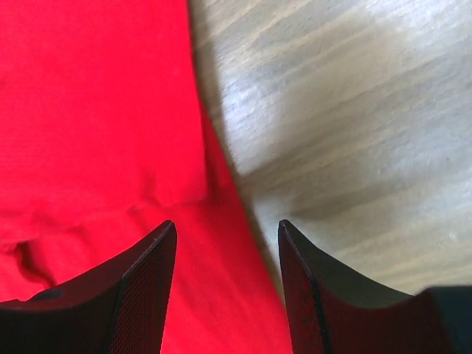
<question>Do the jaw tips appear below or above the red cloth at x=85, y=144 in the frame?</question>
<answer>below</answer>
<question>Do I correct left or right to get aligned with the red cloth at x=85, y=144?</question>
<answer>left</answer>
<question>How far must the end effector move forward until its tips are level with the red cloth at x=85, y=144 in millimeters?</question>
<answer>45 millimeters</answer>
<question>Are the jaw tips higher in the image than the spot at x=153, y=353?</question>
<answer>yes</answer>
